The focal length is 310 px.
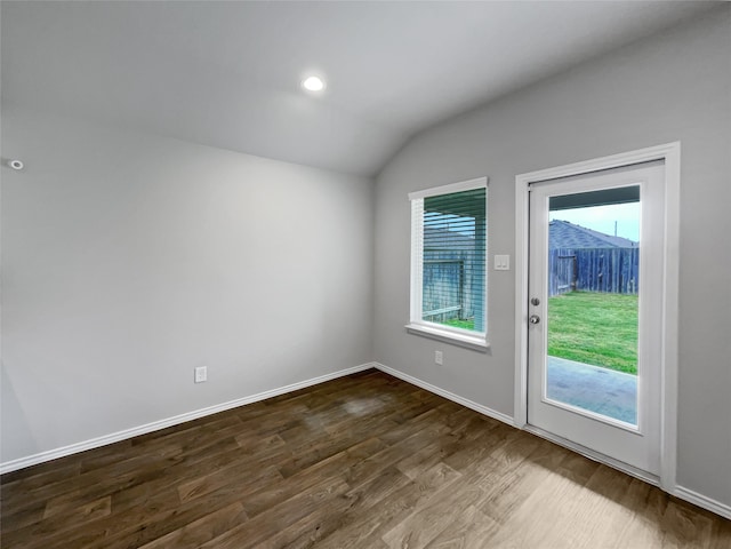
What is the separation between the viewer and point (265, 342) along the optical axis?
312 centimetres

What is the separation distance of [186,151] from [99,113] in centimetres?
57

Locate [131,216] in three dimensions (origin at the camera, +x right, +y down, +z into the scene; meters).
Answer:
(-1.81, -0.45, 2.42)

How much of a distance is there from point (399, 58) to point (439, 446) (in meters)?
2.76

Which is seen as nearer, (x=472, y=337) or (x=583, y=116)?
(x=583, y=116)

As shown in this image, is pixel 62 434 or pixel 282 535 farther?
pixel 62 434

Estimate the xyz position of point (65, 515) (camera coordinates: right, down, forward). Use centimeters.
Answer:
(-162, 130, 168)

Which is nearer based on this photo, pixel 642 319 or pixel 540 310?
pixel 642 319

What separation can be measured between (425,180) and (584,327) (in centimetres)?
196

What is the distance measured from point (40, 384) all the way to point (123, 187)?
1497mm

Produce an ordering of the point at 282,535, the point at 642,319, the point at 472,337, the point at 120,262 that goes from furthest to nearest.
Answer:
the point at 472,337 > the point at 120,262 > the point at 642,319 > the point at 282,535

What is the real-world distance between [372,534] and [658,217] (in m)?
2.42

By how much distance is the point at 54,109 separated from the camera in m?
2.12

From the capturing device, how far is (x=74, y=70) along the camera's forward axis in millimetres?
1972

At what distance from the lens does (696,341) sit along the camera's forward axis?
1749mm

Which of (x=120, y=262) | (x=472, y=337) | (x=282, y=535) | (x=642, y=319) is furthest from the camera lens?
(x=472, y=337)

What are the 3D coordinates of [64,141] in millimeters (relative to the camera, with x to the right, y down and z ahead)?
(-2101, -929, 2172)

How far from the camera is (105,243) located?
232 centimetres

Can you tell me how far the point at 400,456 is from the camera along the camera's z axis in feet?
7.15

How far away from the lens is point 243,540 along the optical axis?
1.53m

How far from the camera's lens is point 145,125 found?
2.41 m

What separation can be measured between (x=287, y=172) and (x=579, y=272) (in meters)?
2.75

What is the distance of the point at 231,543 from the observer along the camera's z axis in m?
1.50
